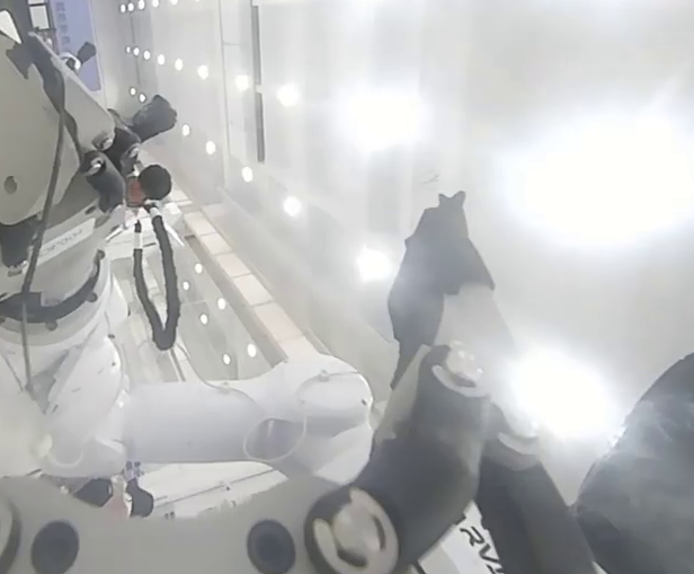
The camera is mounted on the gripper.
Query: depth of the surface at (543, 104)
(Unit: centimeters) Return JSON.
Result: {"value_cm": 432.7}
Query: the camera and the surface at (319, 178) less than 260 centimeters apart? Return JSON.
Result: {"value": false}
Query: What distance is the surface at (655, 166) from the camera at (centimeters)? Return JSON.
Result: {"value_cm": 404.4}
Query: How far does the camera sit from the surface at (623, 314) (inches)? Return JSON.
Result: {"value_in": 172.2}
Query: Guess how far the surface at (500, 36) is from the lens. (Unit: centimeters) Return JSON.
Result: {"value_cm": 438.3}
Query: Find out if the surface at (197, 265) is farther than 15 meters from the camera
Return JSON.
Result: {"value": false}
